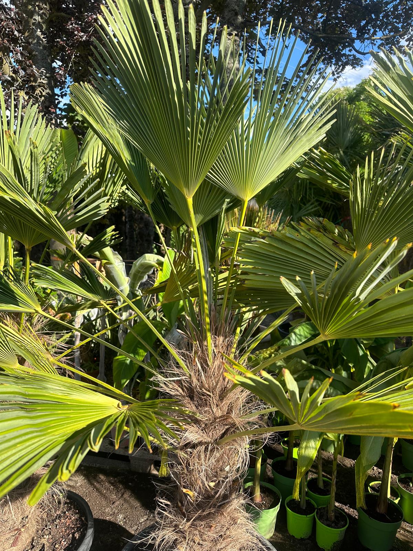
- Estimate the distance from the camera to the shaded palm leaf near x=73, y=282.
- 1.73 metres.
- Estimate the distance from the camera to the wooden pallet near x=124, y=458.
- 2.34 metres.
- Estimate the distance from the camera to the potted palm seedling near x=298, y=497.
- 1.70 metres.
